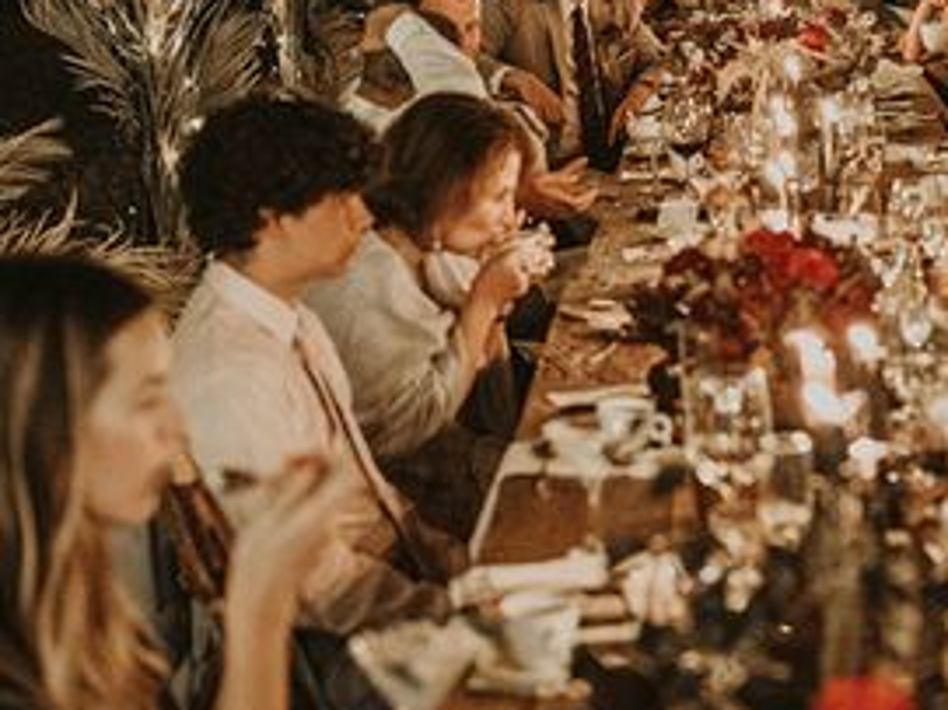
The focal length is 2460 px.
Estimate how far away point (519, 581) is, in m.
3.348
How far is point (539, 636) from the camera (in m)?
3.031
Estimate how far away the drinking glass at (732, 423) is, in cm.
381.2
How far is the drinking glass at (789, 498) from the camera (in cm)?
340.0
